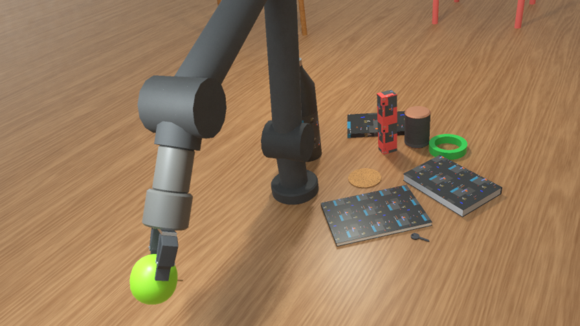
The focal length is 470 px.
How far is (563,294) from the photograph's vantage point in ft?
3.000

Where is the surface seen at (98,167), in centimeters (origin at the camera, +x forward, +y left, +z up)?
(155.3, 63.4, -1.6)

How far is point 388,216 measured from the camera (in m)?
1.154

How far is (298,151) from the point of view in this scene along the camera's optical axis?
1161 millimetres

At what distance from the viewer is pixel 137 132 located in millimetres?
1733

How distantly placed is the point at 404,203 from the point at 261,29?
1719 mm

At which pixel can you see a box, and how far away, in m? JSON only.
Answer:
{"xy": [387, 121], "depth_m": 1.348}

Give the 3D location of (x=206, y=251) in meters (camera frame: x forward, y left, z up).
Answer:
(1.145, 0.205, -0.218)

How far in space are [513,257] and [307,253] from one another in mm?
450

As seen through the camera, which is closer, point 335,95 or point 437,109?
point 437,109

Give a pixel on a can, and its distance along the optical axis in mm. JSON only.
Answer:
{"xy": [417, 127], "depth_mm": 1365}

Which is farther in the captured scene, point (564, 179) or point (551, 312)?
point (564, 179)

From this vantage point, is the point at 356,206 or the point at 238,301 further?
the point at 356,206

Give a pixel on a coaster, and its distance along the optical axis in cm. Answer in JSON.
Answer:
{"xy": [364, 178], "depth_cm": 131.1}

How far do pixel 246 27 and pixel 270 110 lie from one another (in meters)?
0.871

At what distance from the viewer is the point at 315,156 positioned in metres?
1.421

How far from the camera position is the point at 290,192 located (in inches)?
49.07

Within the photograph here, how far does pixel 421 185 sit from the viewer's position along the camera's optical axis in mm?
1229

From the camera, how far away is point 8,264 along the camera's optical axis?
119.9 centimetres
